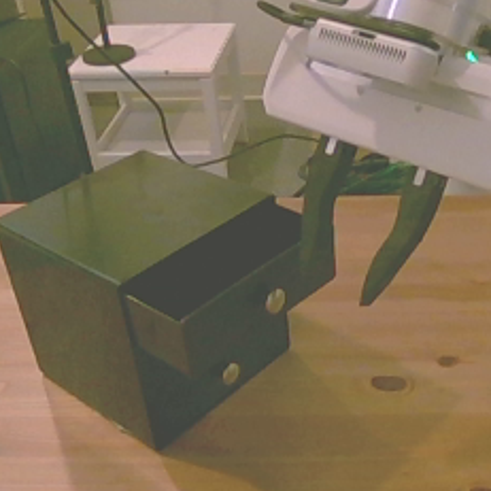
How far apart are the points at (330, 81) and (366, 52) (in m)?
0.032
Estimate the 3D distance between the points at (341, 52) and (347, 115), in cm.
4.6
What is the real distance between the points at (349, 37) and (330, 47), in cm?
2.3
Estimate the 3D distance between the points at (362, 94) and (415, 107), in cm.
4.1
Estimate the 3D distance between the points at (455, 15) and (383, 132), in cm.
8.6
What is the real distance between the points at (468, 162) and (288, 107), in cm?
14.2
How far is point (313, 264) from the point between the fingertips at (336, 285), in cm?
2.6
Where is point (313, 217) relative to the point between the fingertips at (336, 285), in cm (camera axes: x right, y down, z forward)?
-1.6, -4.7, -0.1
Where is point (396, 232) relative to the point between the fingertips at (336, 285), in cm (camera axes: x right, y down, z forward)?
3.9, -3.6, -3.2
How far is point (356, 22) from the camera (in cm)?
55.0
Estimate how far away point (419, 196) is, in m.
0.537
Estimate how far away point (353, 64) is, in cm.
56.1
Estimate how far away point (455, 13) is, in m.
0.512
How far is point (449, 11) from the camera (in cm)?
51.1
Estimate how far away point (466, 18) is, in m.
0.515
